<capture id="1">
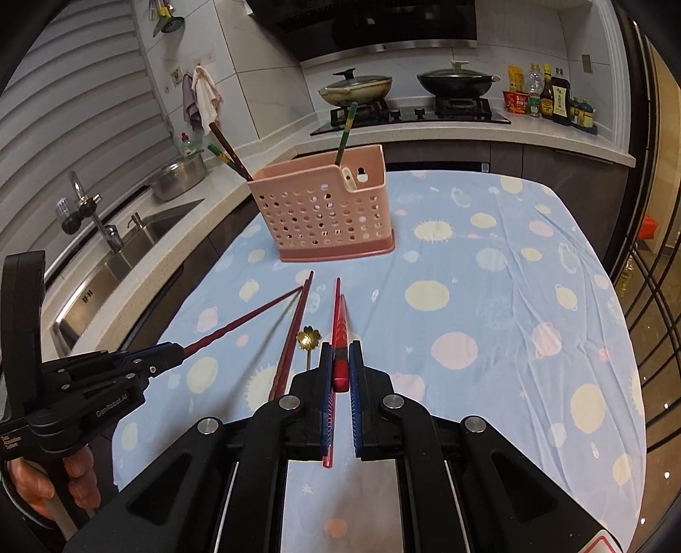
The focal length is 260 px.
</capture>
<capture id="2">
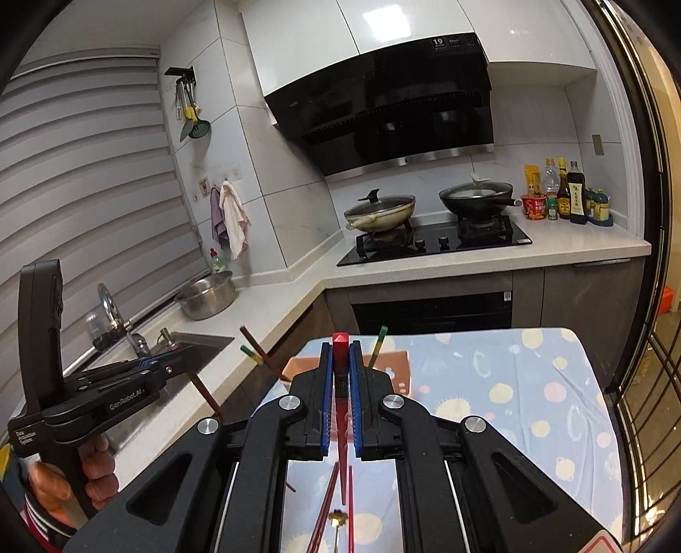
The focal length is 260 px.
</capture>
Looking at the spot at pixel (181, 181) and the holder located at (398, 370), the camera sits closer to the holder located at (398, 370).
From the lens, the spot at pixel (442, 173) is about 1164 mm away.
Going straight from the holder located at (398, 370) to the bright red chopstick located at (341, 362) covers 283 mm.
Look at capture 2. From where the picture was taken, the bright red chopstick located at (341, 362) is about 114 mm away.
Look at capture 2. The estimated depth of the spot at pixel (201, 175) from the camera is 979 mm.
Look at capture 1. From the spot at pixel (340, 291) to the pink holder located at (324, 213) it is 106 mm.
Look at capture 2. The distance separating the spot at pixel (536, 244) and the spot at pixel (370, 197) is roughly 680 mm.
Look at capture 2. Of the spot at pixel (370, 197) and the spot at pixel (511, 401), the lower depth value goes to the spot at pixel (511, 401).
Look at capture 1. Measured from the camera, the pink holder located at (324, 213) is 342 mm away.
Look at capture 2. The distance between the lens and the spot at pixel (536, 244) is 718 mm.
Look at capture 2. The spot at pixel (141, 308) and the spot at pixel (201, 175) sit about 629 mm from each other.
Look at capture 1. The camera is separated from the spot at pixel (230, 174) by 774 mm.
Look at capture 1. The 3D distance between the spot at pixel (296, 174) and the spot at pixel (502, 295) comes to 291 mm.
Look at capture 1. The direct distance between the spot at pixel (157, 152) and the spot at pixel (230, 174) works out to 510 mm.
